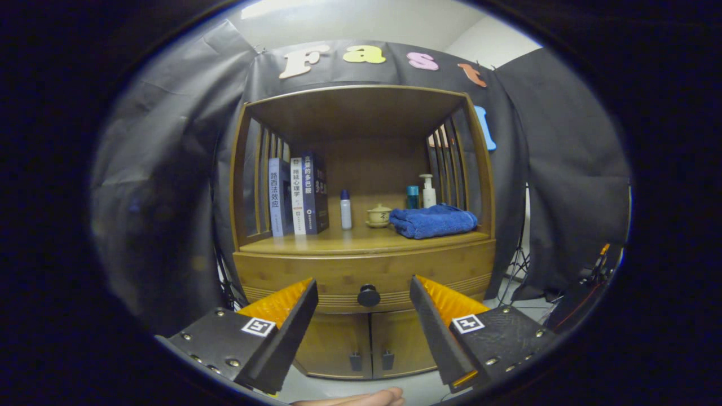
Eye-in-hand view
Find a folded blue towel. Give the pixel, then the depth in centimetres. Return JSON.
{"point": [432, 220], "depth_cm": 36.3}
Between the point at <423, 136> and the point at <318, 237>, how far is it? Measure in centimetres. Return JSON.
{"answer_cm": 55.9}
